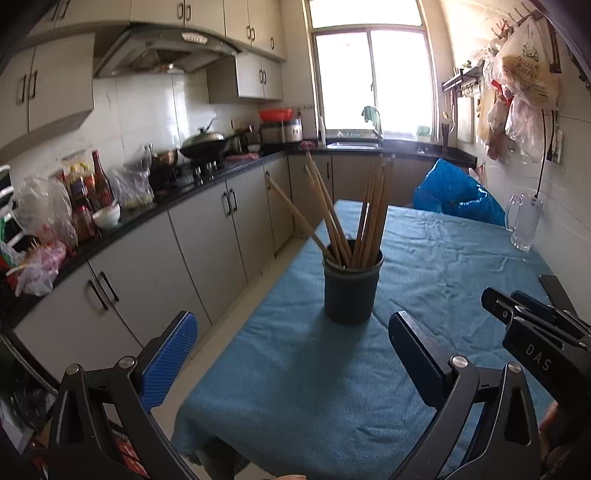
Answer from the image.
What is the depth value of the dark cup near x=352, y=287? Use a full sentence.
The camera sees the dark cup near x=352, y=287 at a depth of 269 mm.
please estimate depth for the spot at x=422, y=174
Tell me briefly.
The depth of the spot at x=422, y=174 is 1334 mm.
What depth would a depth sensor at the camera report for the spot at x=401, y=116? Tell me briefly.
The depth of the spot at x=401, y=116 is 1670 mm.
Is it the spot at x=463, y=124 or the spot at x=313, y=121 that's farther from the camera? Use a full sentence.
Depth comparison of the spot at x=463, y=124 and the spot at x=313, y=121: the farther is the spot at x=313, y=121.
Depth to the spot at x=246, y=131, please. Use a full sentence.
Judging by eye, the spot at x=246, y=131 is 1138 mm from the camera.
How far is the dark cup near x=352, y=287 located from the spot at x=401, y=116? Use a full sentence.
The estimated distance from the spot at x=401, y=116 to the dark cup near x=352, y=287 is 2090 mm.
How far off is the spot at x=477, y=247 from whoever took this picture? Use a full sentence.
The camera is separated from the spot at x=477, y=247 by 435 mm.
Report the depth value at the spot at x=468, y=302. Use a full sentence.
Measured from the camera, the spot at x=468, y=302 is 304 mm away.
